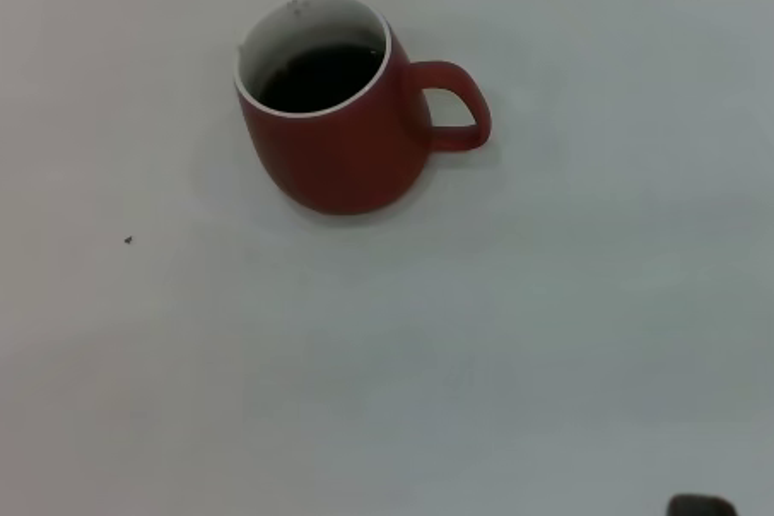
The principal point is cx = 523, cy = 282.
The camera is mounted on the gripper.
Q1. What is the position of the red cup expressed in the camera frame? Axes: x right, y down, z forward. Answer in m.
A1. [-0.089, -0.063, 0.530]

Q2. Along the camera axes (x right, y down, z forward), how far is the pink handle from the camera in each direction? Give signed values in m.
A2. [-0.052, -0.108, 0.545]

